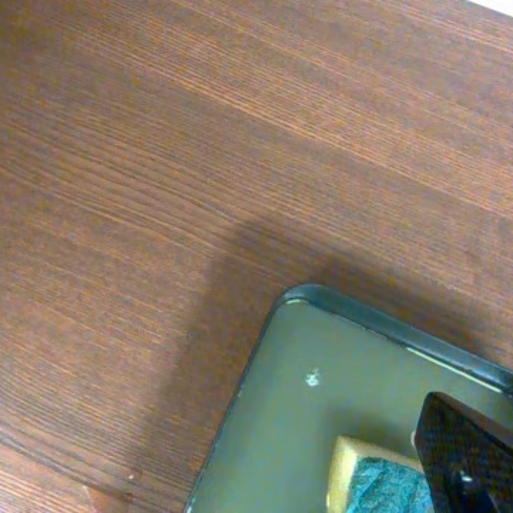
is the sponge at (x=378, y=483) left of the jaws
[a] No
[b] Yes
Answer: [a]
Still short of the sponge at (x=378, y=483) after the jaws advance 40 mm straight ahead?
[a] No
[b] Yes
Answer: [b]
